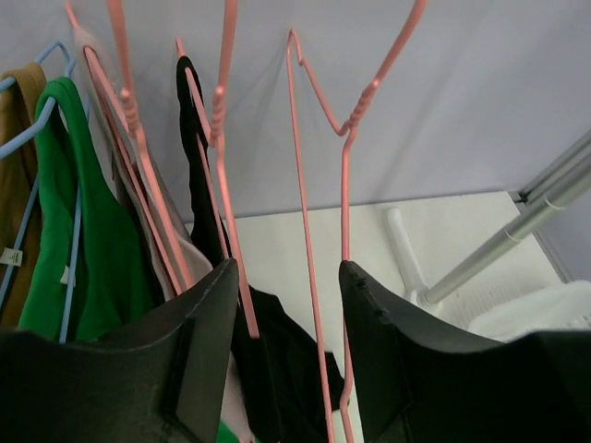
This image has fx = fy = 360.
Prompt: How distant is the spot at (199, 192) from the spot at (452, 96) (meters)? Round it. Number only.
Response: 0.39

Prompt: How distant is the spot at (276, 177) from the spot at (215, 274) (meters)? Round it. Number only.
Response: 0.45

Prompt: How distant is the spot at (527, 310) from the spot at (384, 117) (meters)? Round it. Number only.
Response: 0.36

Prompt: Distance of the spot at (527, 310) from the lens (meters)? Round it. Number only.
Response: 0.53

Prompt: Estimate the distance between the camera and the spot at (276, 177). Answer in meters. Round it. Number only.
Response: 0.57

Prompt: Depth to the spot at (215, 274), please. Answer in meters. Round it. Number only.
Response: 0.13

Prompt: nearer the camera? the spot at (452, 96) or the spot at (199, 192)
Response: spot at (199, 192)

